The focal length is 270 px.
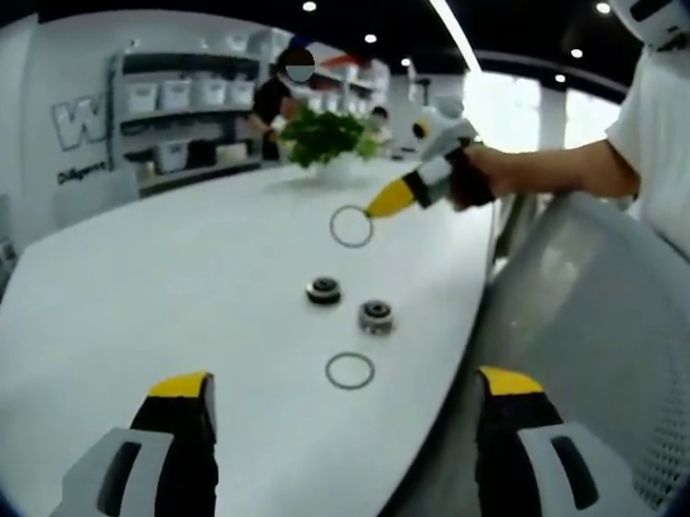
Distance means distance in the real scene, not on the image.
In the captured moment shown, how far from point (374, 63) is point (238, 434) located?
5.20 metres

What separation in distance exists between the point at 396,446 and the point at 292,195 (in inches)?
30.65

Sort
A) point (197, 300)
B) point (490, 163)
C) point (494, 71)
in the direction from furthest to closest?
point (494, 71) → point (197, 300) → point (490, 163)

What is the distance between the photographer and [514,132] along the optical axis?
3.87m

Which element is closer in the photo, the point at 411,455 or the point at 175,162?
the point at 411,455

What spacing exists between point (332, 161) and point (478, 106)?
4840 mm

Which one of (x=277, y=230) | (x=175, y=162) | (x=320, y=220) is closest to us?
(x=277, y=230)

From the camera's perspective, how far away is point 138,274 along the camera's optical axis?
1.184 ft

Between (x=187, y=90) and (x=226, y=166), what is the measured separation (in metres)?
0.84

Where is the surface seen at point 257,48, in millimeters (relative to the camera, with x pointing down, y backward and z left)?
(-2175, -2061, 903)

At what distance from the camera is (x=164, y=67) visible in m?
1.56

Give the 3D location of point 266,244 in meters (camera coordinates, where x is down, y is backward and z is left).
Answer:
(-0.025, -0.485, 0.146)

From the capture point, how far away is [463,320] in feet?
0.99

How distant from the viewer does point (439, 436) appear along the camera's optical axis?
0.594ft

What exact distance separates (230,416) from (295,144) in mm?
908

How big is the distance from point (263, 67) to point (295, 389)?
280.6 cm

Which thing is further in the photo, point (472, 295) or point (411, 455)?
point (472, 295)

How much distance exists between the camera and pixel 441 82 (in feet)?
14.18

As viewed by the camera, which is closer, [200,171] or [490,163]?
[490,163]

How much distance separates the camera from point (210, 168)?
6.794 ft

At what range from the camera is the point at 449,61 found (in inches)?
158.67

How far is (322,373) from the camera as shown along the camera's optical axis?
233mm

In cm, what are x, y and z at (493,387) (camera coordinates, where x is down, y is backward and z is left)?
(5.2, -8.7, -6.0)
